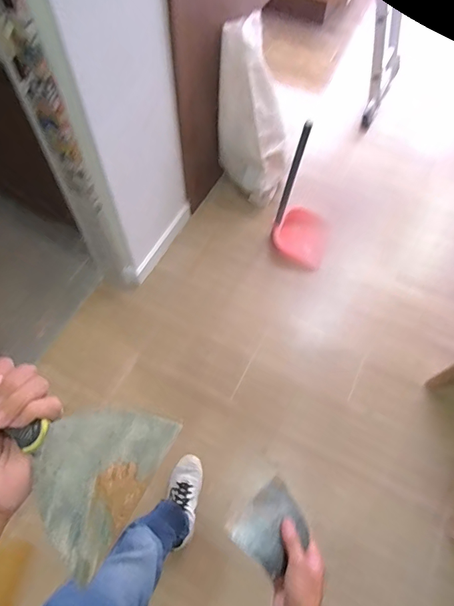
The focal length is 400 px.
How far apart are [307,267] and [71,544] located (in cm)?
151.1

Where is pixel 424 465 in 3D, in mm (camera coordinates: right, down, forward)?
(661, 542, 1318)

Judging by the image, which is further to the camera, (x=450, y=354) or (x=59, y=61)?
(x=450, y=354)

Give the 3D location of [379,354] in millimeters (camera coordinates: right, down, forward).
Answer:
(594, 200, 1542)

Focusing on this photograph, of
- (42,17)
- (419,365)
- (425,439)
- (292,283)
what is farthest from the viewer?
(292,283)

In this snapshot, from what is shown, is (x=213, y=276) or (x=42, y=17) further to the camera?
(x=213, y=276)

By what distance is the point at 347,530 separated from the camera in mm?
1278

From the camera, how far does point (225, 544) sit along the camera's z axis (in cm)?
123.6

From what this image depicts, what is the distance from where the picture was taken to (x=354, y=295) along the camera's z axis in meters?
1.669

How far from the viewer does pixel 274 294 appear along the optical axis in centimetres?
163.2

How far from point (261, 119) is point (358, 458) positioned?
1320 millimetres

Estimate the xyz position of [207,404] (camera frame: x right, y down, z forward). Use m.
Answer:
(-0.073, 0.376, 1.463)

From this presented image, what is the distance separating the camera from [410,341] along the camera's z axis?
61.52 inches

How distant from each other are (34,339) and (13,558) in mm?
729

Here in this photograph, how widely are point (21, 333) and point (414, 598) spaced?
1608mm

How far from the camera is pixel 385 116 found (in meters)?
2.462

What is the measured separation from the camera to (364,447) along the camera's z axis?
1.386 metres

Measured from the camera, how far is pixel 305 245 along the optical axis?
1762mm

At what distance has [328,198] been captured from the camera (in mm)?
2042

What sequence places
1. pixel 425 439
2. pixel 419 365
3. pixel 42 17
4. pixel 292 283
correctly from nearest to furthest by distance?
pixel 42 17
pixel 425 439
pixel 419 365
pixel 292 283

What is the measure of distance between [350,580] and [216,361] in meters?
0.823

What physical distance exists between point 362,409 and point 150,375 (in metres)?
0.794

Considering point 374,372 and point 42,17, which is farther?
point 374,372
